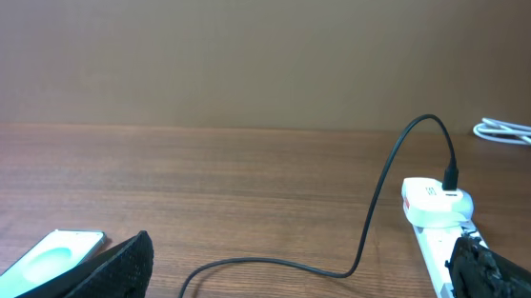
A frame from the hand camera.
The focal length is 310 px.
Question: So is the phone left of the fingers, or right of them?
Answer: Left

Question: How far must you still advance to be level with the phone? Roughly is fine.
Answer: About 18 cm

